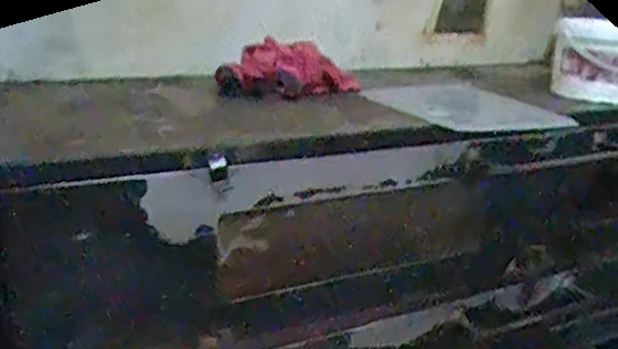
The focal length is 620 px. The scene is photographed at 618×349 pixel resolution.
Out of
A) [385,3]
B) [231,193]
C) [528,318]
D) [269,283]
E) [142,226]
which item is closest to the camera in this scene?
[142,226]

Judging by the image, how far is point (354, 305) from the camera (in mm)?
1147

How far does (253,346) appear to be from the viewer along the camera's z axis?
1075 mm

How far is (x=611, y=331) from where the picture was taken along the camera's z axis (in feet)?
4.977

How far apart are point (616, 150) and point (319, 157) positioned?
2.439ft

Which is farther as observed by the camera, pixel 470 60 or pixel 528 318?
pixel 470 60

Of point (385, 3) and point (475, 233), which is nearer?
point (475, 233)

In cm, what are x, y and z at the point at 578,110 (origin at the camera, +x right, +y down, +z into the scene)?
(56.2, -13.2, 130.0)

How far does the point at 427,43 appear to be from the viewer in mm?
1668

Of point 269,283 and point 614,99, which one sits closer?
point 269,283

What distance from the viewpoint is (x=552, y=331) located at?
4.773 feet

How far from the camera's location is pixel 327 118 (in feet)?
4.285

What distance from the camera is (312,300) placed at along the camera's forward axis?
109.3 cm

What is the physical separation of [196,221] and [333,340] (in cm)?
40.5

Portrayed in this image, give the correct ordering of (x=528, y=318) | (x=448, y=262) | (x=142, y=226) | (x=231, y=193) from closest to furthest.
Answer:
1. (x=142, y=226)
2. (x=231, y=193)
3. (x=448, y=262)
4. (x=528, y=318)

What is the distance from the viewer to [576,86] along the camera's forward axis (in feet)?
4.249

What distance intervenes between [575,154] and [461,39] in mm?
526

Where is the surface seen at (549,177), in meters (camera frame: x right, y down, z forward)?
(0.503, 0.006, 1.309)

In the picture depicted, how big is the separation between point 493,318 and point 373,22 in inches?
30.21

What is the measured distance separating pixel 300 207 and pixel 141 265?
0.271 metres

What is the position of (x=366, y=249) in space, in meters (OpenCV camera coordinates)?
(0.102, 0.132, 1.103)

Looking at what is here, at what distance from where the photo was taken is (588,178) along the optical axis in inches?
53.61

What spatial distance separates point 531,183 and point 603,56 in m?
0.303
